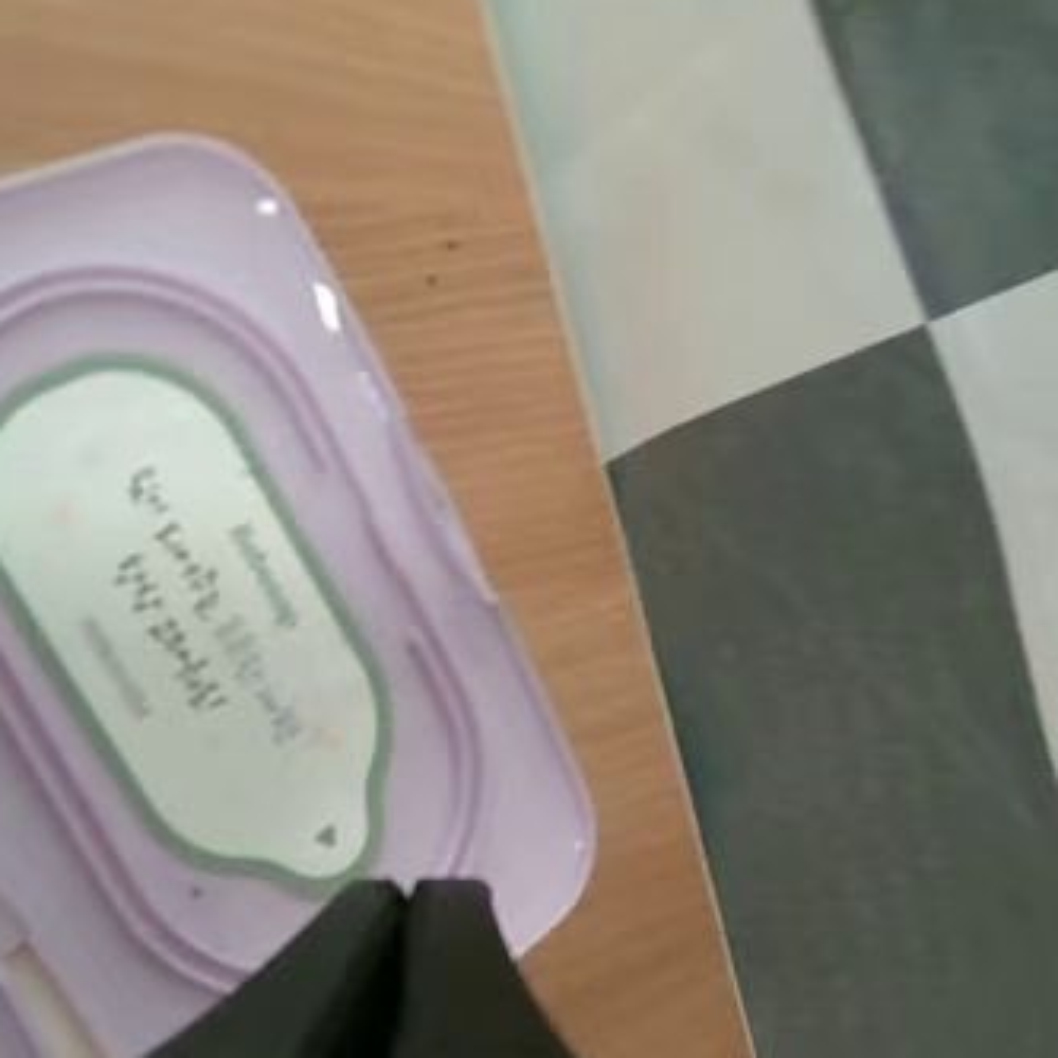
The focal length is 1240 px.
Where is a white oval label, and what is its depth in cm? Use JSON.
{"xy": [185, 611], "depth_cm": 21.5}
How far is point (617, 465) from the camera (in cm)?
29.2
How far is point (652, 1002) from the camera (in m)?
0.260
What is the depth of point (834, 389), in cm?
25.7
